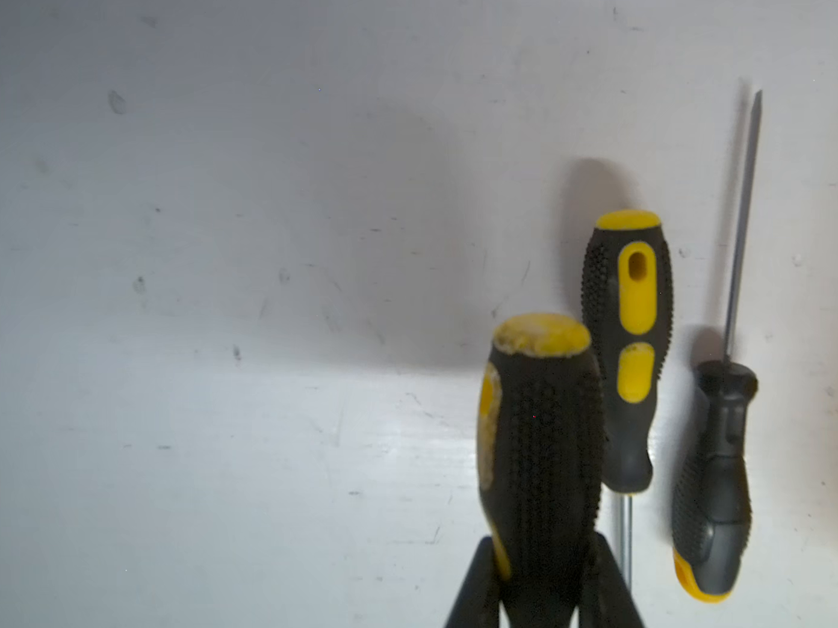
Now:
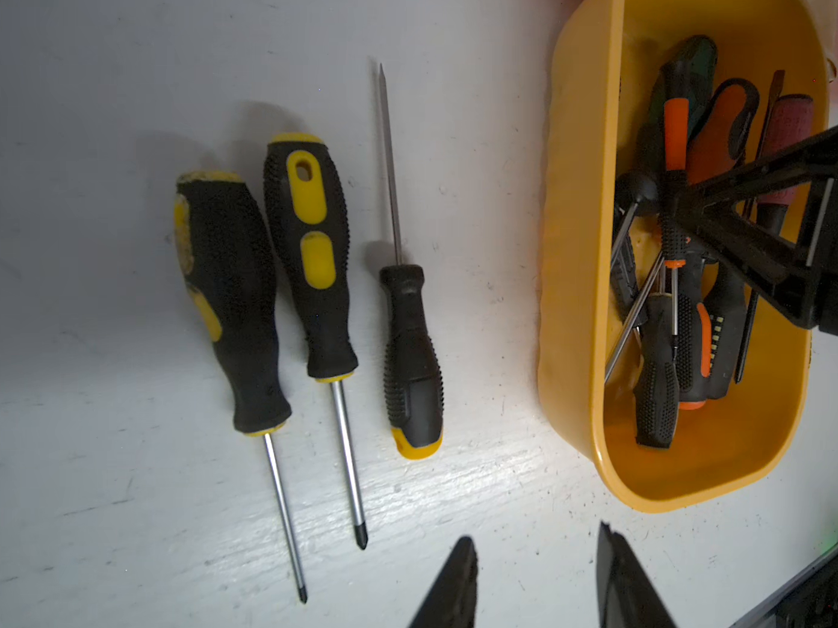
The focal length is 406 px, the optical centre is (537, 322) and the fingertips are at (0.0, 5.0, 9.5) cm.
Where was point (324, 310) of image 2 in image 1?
[630, 419]
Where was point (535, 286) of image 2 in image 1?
out of view
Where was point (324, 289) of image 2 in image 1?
[635, 402]
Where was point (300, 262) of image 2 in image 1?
[615, 374]
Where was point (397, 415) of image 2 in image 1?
[690, 550]
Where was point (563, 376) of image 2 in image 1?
out of view
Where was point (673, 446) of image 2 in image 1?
out of view
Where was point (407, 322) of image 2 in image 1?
[724, 445]
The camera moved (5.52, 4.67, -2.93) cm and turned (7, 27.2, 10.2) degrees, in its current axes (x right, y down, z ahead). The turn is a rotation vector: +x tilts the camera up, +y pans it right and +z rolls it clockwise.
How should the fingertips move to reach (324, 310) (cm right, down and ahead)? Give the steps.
Match in image 1: (630, 419)
Lens distortion: small
With the camera's turn undone = (630, 419) rotated by (-7, -27.2, -10.2) degrees = (455, 472)
Parallax in y = 472 − 310 = 162 px
Pixels from centre = 472 − 322 = 150 px
Depth = (focal length × move down − pixels from centre × move ahead) / parallax = (406 × 4.67 − 150 × (-2.93)) / 162 = (1896.02 − (-439.5)) / 162 = 2335.52 / 162 = 14.4 cm
Right of the camera = (x − centre x) × depth / focal length = (324 − 537) × 14.4 / 406 = -7.6 cm
Down from the camera = (y − centre y) × depth / focal length = (310 − 322) × 14.4 / 406 = -0.4 cm
From the fingertips = (right, down, depth) − fingertips = (-7.6, -0.4, 14.4) − (0.0, 5.0, 9.5) = (-7.6, -5.4, 4.9) cm
Between the fingers? no
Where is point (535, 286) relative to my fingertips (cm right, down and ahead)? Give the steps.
Match in image 1: out of view, so can't triangulate
Depth by eye ≈ 21.4 cm
Right of the camera = (x − centre x) × depth / focal length = (535 − 537) × 21.4 / 406 = -0.1 cm
Down from the camera = (y − centre y) × depth / focal length = (286 − 322) × 21.4 / 406 = -1.9 cm
From the fingertips = (right, down, depth) − fingertips = (-0.1, -1.9, 21.4) − (0.0, 5.0, 9.5) = (-0.1, -6.9, 11.9) cm
Between the fingers? no
